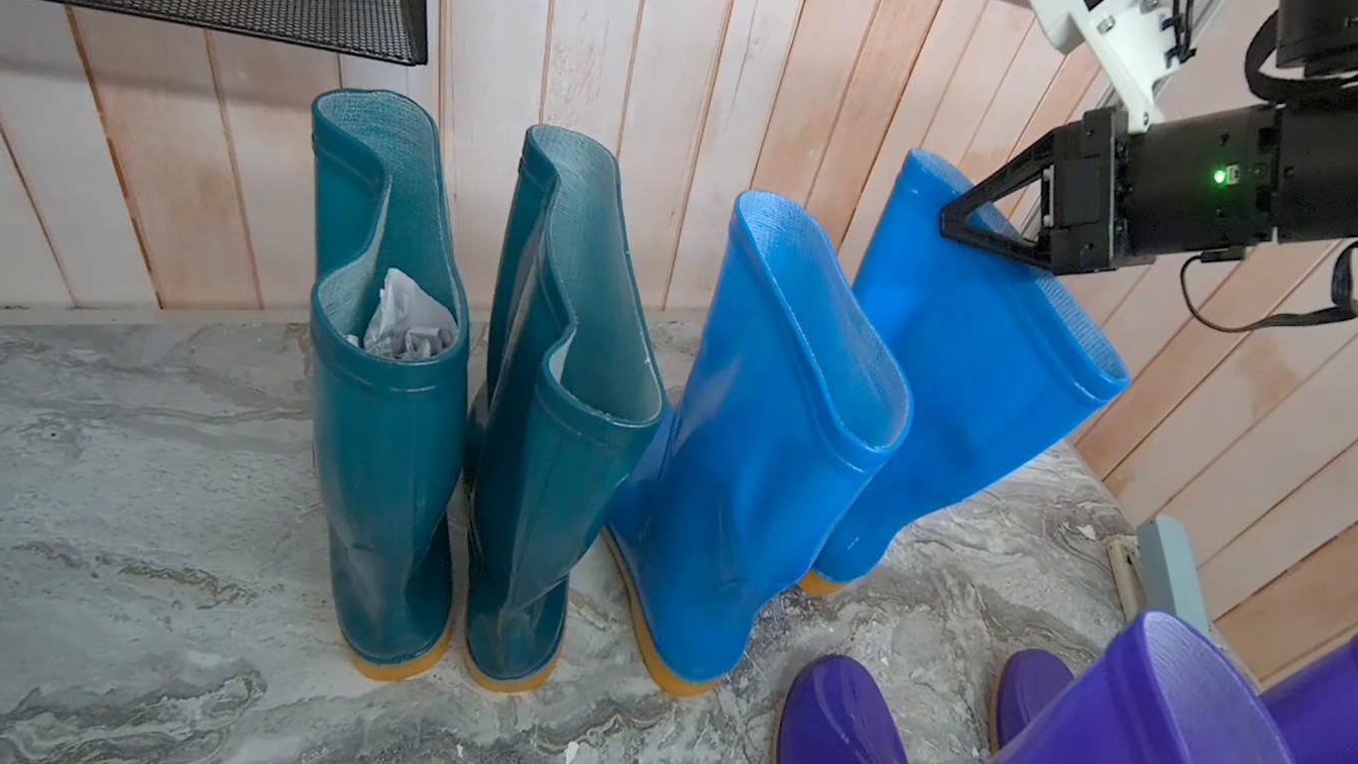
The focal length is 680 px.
Getting the outermost teal boot near x=385, y=403 to the purple rubber boot near x=1152, y=752 means moving it which way on screen, right or left?
1) left
2) right
Answer: 2
Moving the outermost teal boot near x=385, y=403 toward the purple rubber boot near x=1152, y=752: up or down, as seen in the picture?
1) down
2) up
Answer: 1
Image-space vertical direction needed to move the blue boot near x=782, y=428 onto the purple rubber boot near x=1152, y=752: up or down?
1) down
2) up
Answer: 1
Toward which side of the frame must the blue boot near x=782, y=428 be moved to get to the purple rubber boot near x=1152, y=752? Select left or right.
1) left
2) right
Answer: 2
